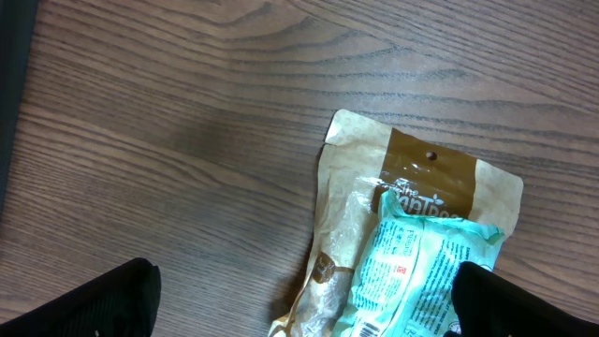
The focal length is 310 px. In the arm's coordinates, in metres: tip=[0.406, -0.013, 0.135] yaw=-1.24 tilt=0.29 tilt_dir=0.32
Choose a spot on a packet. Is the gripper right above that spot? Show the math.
Packet: at (447, 183)
Where the gripper would land: (299, 182)
Gap right in the image ≈ 0.104 m
Gap up in the image ≈ 0.003 m
Image right, in the arm's axes = (cos(yaw), sin(yaw)) = (cos(-1.24), sin(-1.24)) = (0.325, -0.946)
Image up, in the arm's axes = (-sin(yaw), cos(yaw)) = (0.946, 0.325)
Move = gap right * image right + gap up * image up = 0.104 * (0.325, -0.946) + 0.003 * (0.946, 0.325) = (0.037, -0.097) m
Target = tip + move = (0.406, -0.013) + (0.037, -0.097) = (0.443, -0.110) m
Length of the move = sqrt(0.037^2 + (-0.097)^2) = 0.104 m
Lined up (within 0.02 m)? 0.104 >= 0.02, so no
